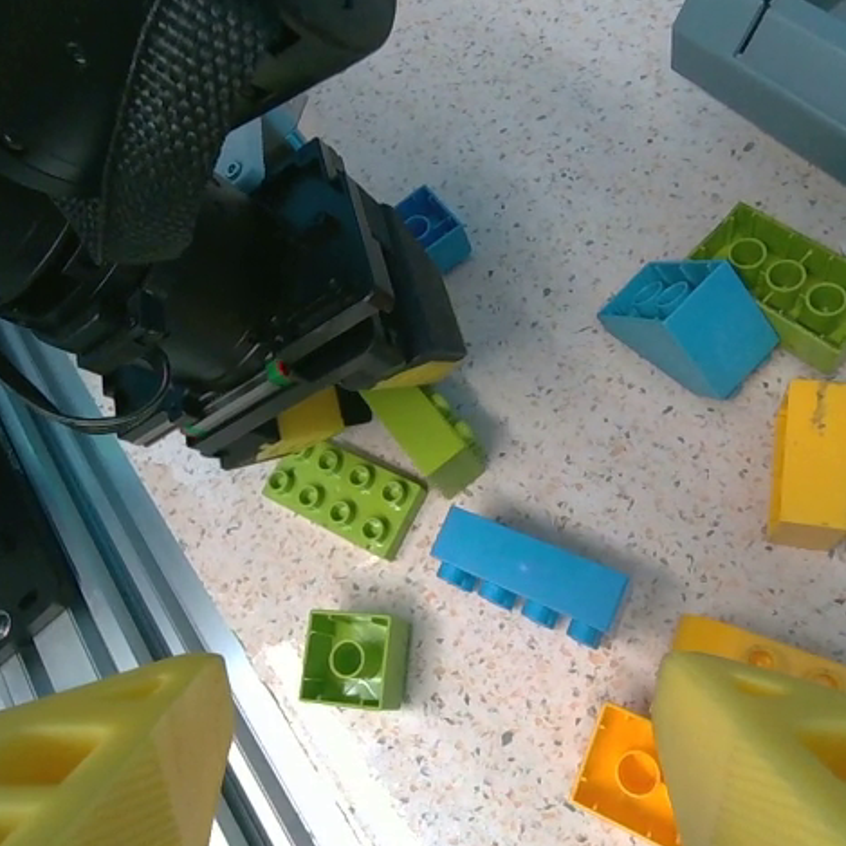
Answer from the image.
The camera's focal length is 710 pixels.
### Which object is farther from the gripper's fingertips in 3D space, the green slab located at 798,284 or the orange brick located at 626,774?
green slab

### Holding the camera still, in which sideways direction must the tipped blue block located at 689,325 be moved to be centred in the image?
left

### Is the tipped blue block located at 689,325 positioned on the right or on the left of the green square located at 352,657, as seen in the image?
right

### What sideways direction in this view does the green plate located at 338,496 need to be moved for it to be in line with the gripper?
right

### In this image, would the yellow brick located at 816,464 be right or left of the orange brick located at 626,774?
right

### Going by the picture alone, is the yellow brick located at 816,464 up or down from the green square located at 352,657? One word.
up

